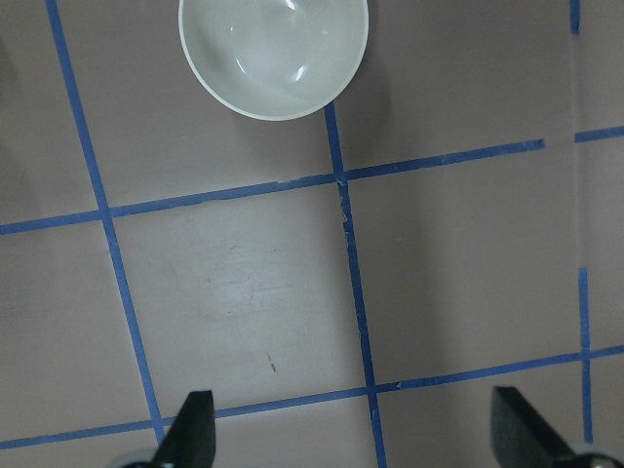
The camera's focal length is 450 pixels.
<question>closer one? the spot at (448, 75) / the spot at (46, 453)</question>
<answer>The spot at (448, 75).</answer>
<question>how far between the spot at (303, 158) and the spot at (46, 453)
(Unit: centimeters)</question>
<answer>43.9 centimetres.</answer>
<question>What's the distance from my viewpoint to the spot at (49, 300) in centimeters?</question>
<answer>47.0 centimetres.</answer>
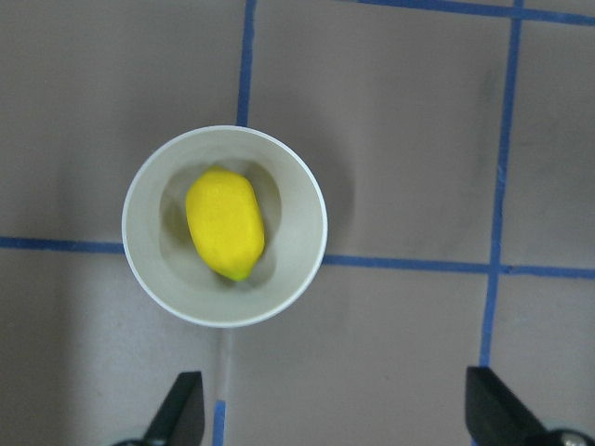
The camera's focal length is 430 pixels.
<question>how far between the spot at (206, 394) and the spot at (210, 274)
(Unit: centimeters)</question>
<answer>11.4 centimetres.</answer>
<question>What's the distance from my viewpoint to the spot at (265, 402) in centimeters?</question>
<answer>40.0 centimetres.</answer>
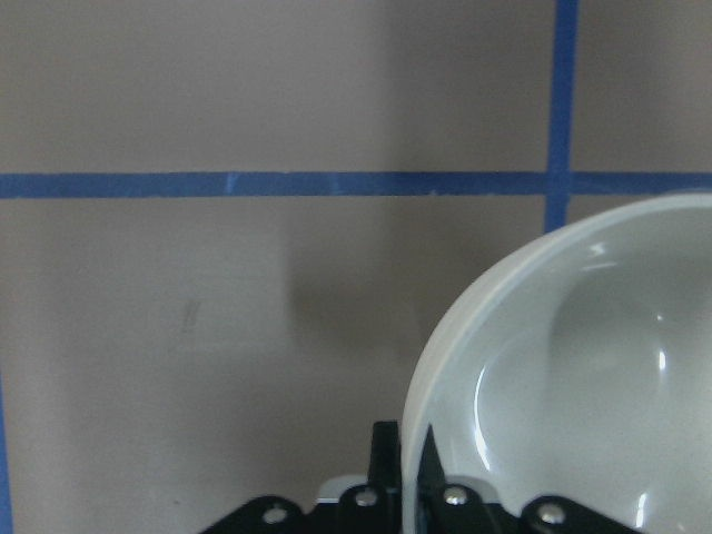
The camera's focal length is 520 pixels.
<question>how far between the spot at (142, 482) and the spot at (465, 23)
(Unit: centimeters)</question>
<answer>25.0 centimetres.</answer>
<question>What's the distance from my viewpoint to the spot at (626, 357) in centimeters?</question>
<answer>20.4 centimetres.</answer>
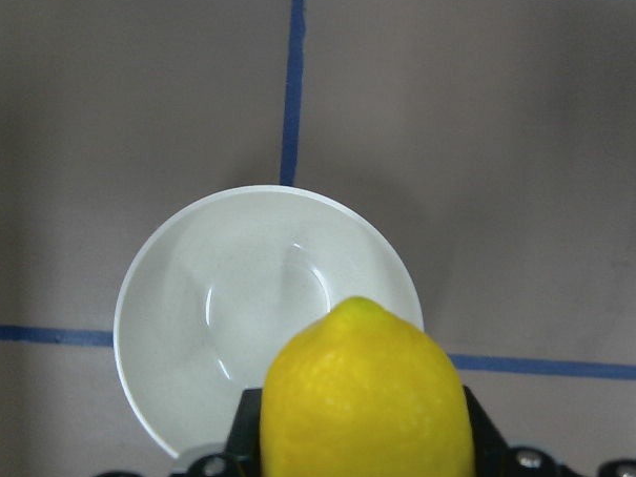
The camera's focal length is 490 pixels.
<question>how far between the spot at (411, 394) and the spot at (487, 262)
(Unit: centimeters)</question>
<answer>19.3 centimetres.</answer>
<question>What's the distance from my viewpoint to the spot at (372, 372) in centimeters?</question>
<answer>13.6 centimetres.</answer>
